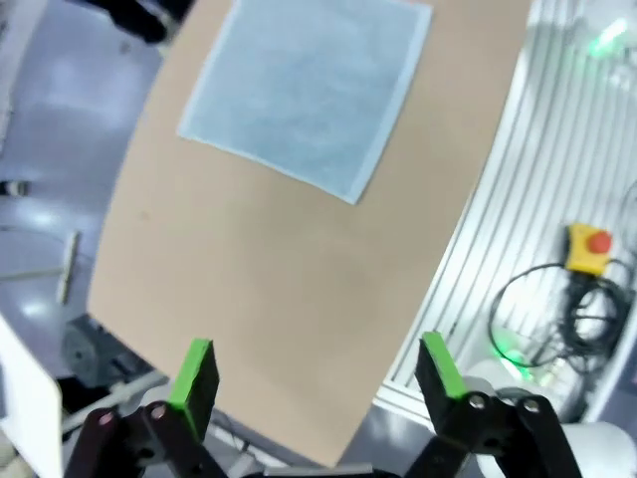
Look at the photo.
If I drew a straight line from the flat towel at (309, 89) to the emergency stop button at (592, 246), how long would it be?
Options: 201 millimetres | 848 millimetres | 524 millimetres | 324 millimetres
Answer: 524 millimetres
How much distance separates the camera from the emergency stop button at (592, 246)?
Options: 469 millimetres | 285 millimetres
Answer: 469 millimetres
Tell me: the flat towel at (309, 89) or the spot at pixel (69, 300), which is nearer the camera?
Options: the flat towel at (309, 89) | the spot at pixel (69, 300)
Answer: the flat towel at (309, 89)
